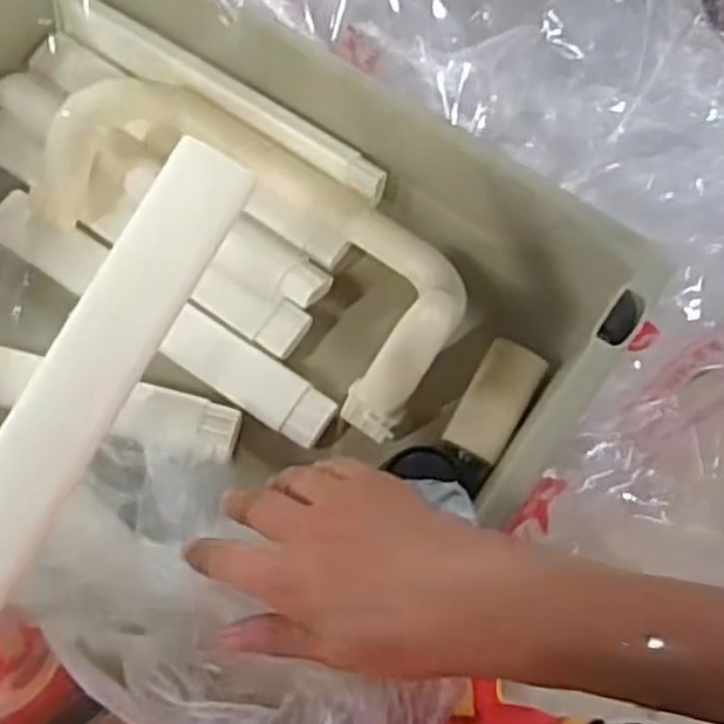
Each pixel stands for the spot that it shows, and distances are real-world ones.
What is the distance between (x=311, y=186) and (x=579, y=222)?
6.65 inches

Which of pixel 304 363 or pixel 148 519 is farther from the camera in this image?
pixel 304 363

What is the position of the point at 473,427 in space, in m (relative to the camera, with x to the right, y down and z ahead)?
(0.065, 0.038, 0.499)

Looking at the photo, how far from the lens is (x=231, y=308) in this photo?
20.34 inches

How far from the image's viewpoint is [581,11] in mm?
611

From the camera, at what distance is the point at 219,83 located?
550 mm

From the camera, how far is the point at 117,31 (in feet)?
1.815

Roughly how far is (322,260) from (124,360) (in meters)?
0.214

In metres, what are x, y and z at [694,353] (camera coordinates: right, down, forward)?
(0.256, -0.007, 0.660)

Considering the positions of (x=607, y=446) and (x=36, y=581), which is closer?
(x=36, y=581)

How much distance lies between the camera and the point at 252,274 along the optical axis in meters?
0.516

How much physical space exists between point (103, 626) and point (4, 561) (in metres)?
0.101

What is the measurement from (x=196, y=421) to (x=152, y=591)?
11.4 cm

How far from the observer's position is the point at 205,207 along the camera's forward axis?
346 mm

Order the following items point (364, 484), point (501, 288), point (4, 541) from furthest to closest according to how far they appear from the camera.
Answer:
point (501, 288) → point (364, 484) → point (4, 541)

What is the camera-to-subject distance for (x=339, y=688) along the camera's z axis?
0.363m

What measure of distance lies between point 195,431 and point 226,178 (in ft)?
0.627

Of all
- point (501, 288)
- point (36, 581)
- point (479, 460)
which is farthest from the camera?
point (501, 288)

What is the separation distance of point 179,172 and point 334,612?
0.187 meters

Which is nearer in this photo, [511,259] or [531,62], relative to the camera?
[511,259]

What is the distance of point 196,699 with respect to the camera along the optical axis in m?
0.376

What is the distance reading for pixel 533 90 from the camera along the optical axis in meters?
0.575

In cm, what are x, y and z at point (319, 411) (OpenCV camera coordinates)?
(-2.5, 2.9, 50.6)
